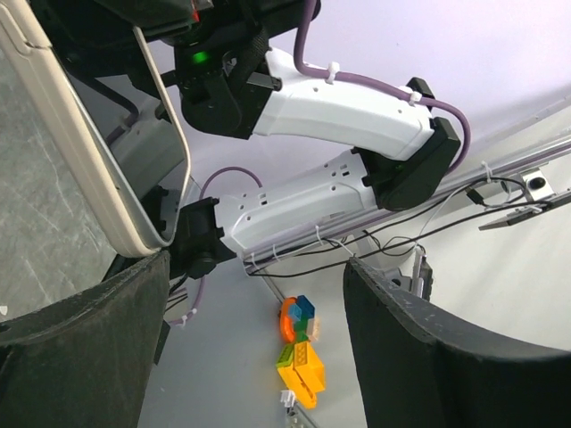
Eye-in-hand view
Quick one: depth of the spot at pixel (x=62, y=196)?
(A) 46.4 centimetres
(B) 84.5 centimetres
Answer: (A) 46.4 centimetres
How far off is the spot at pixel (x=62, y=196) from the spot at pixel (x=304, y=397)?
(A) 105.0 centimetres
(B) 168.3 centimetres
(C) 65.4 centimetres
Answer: (C) 65.4 centimetres
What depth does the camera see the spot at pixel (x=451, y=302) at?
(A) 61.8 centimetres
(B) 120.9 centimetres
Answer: (B) 120.9 centimetres
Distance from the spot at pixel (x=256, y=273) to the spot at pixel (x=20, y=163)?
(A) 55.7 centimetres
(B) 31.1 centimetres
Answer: (A) 55.7 centimetres
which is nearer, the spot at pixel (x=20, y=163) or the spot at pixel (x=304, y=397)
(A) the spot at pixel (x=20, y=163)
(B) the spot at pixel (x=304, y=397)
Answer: (A) the spot at pixel (x=20, y=163)
